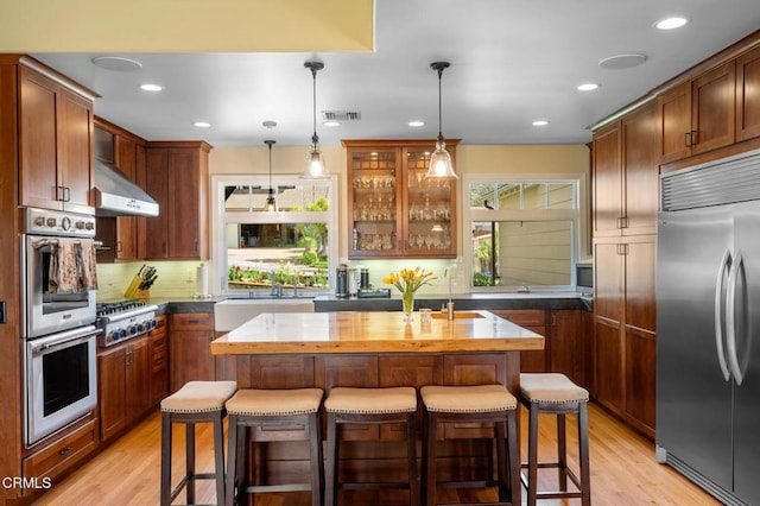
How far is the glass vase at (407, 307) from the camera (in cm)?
340.3
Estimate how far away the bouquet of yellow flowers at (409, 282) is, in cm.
333.0
